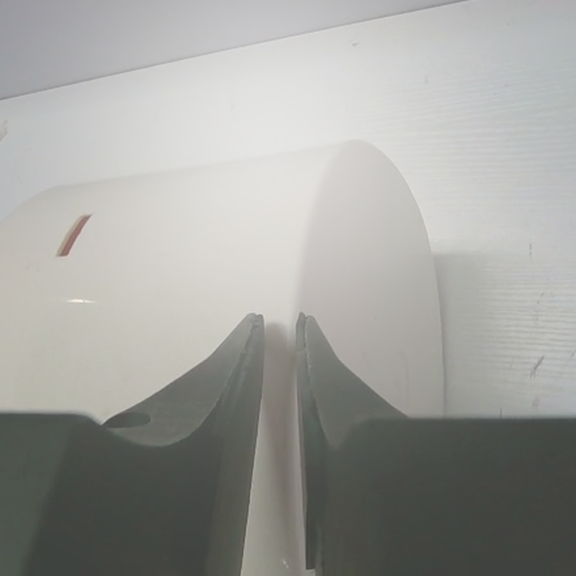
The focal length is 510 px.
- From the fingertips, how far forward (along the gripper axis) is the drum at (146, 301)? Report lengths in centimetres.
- 2.1 cm.
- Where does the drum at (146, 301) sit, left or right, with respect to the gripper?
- Left.
